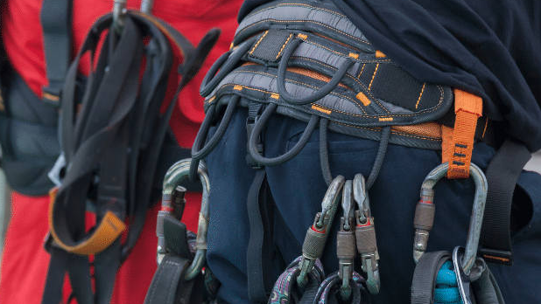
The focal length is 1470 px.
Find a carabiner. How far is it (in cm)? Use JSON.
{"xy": [347, 242], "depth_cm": 136.1}
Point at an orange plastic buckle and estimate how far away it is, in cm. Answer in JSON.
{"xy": [461, 135], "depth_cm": 135.2}
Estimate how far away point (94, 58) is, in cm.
184.8
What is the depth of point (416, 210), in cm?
136.5
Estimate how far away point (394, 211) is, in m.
1.377
